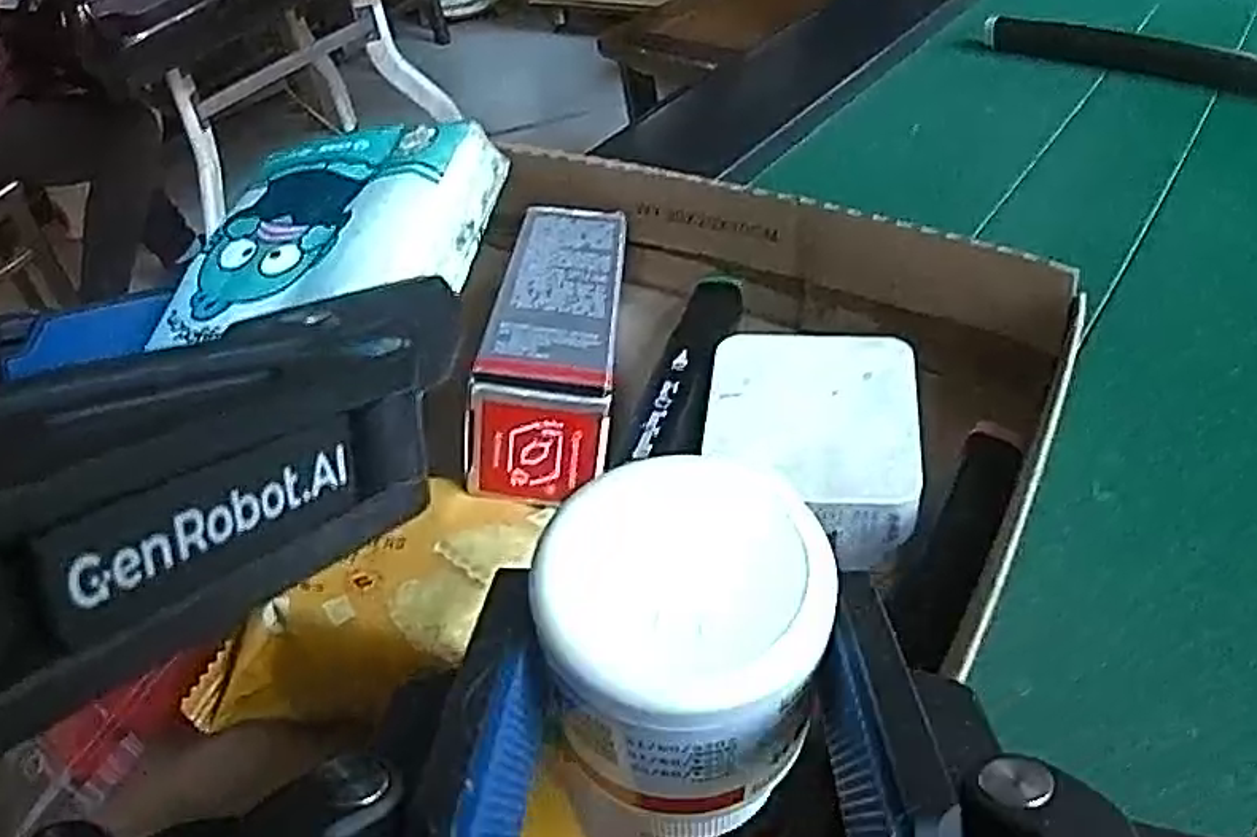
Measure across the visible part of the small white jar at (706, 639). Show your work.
Physical size ≈ 3.1 cm
Edges: (553, 684), (837, 602)
Size in the image = √((837 − 553)² + (684 − 602)²) = 296 px
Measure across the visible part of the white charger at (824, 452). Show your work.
Physical size ≈ 4.5 cm
Edges: (700, 448), (921, 456)
Size in the image = √((921 − 700)² + (456 − 448)²) = 221 px
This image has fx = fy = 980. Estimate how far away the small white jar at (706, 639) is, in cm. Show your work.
Distance = focal length × physical size / size in the image = 980 × 3.1 / 296 = 10.3 cm
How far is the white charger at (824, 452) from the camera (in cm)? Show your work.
Distance = focal length × physical size / size in the image = 980 × 4.5 / 221 = 20.0 cm
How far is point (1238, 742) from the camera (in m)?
0.154
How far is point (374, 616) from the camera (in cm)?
16.2
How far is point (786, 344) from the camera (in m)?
0.219
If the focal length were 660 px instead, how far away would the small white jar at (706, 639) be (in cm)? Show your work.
Distance = focal length × physical size / size in the image = 660 × 3.1 / 296 = 6.9 cm
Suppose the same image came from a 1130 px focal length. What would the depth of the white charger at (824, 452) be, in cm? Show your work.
Distance = focal length × physical size / size in the image = 1130 × 4.5 / 221 = 23.0 cm
